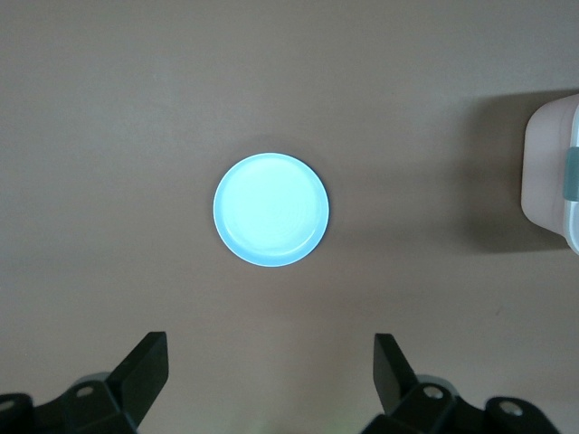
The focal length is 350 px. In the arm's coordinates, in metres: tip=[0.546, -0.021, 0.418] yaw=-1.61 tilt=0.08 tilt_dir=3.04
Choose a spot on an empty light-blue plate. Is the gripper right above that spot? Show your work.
Empty light-blue plate: at (272, 210)
Where the gripper would land: (287, 215)
Error right in the picture ≈ -0.023 m
Error up in the picture ≈ 0.008 m
Picture right, in the arm's axes = (cos(yaw), sin(yaw)) = (cos(-1.61), sin(-1.61)) = (-0.039, -0.999)
Picture up, in the arm's axes = (-sin(yaw), cos(yaw)) = (0.999, -0.039)
Move = error right * picture right + error up * picture up = -0.023 * (-0.039, -0.999) + 0.008 * (0.999, -0.039) = (0.009, 0.023) m
Target = tip + move = (0.546, -0.021) + (0.009, 0.023) = (0.555, 0.002) m
Distance to move = sqrt(0.009^2 + 0.023^2) = 0.025 m
Lined up (within 0.02 m)? 0.025 >= 0.02, so no
